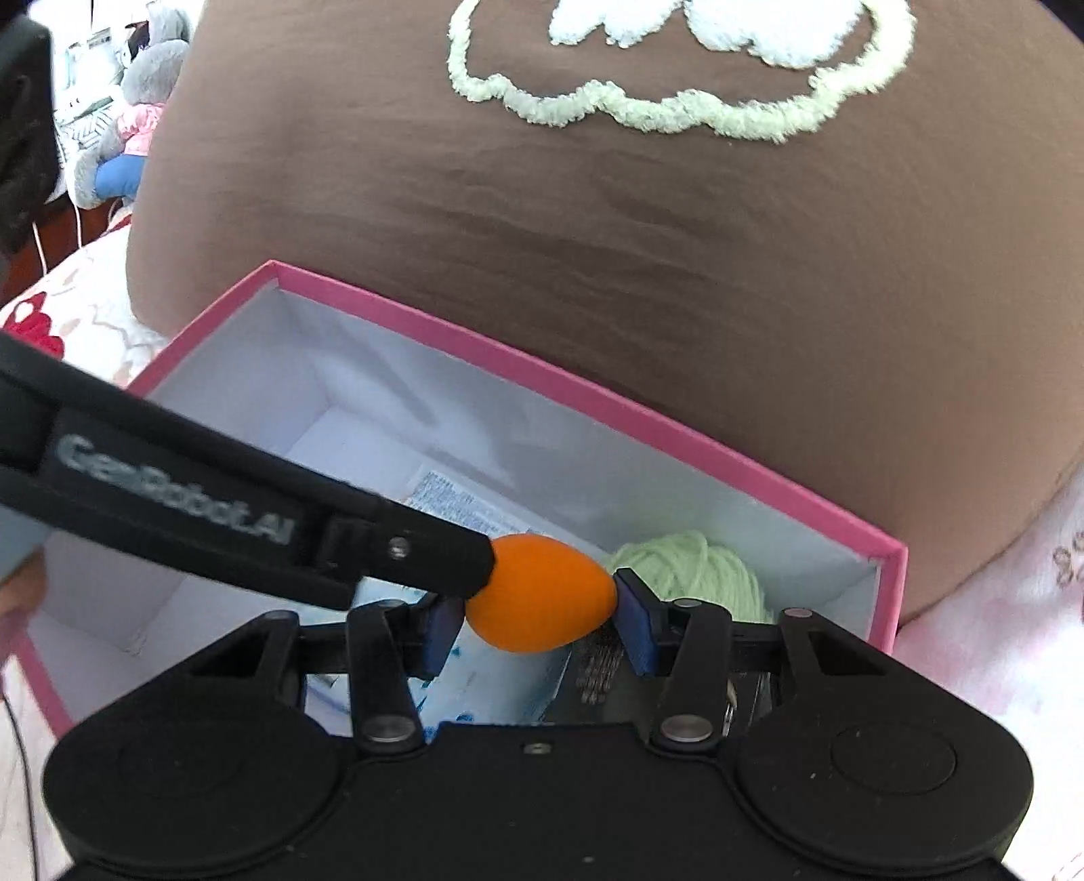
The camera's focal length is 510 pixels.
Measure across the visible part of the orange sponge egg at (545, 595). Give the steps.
Physical span ≈ 3.2 cm
Endpoints: (521, 652), (567, 545)
Apparent span = sqrt((567 - 521)^2 + (652 - 545)^2) = 116 px
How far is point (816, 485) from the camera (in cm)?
14.3
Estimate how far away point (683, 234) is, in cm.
12.4
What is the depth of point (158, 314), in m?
0.32
